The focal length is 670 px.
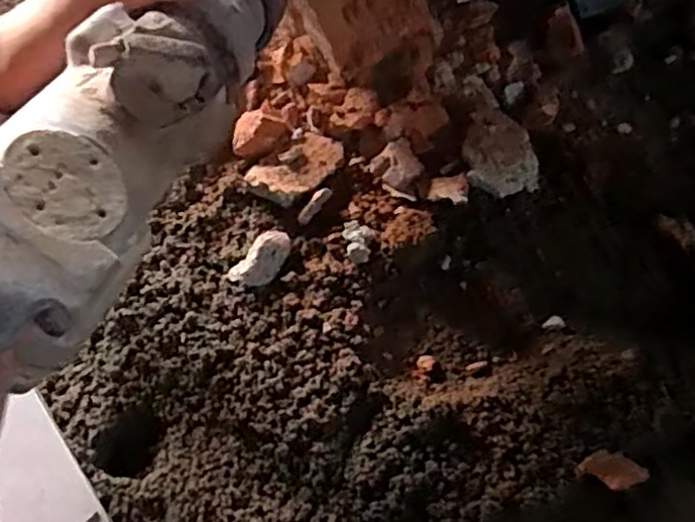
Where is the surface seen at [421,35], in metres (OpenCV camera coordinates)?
(0.058, -0.177, 0.527)

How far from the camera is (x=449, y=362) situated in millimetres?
471

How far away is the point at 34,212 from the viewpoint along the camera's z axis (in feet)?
0.703

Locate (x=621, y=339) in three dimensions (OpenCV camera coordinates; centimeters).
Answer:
(18.8, 5.4, 46.1)

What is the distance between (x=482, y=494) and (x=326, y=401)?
115 mm

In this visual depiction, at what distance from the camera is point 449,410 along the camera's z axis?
17.29 inches

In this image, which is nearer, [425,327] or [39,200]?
[39,200]

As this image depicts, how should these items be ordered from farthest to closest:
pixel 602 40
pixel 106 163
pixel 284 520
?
pixel 602 40, pixel 284 520, pixel 106 163

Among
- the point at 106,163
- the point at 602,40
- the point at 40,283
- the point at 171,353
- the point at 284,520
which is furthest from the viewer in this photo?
the point at 602,40

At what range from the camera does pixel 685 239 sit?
488mm

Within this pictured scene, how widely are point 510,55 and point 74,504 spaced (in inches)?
18.68

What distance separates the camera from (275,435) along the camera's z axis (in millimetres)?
444

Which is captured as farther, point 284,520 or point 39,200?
point 284,520

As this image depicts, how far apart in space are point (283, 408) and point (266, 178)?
0.166 meters

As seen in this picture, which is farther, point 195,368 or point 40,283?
point 195,368

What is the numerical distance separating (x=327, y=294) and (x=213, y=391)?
0.102m

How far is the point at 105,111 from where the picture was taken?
0.250 meters

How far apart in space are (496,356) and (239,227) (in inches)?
8.23

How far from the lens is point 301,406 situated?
1.474 ft

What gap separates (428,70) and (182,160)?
0.292m

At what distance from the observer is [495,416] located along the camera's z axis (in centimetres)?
44.2

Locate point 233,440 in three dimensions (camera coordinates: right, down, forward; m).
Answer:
(-0.076, 0.119, 0.447)

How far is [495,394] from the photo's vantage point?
44.8cm
